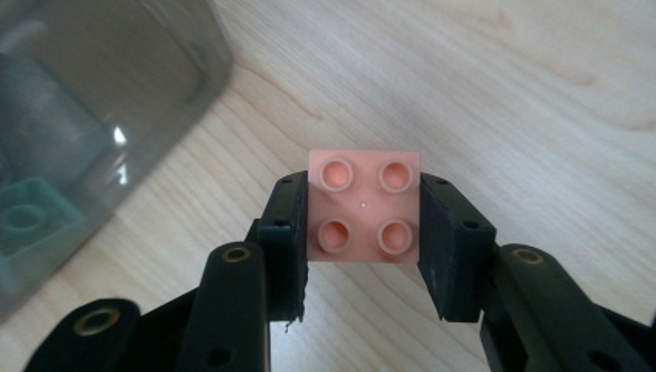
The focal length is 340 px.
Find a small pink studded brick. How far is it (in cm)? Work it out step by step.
Pixel: (362, 192)
Edge pixels: (362, 260), (364, 150)
Size in the image = √((364 - 362)² + (260 - 150)²) = 110 px
Actual size ≈ 3.4 cm
Depth = focal length × actual size / size in the image = 340 × 3.4 / 110 = 10.5 cm
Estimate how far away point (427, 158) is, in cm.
15.7
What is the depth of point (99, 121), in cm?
16.9
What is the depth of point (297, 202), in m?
0.086
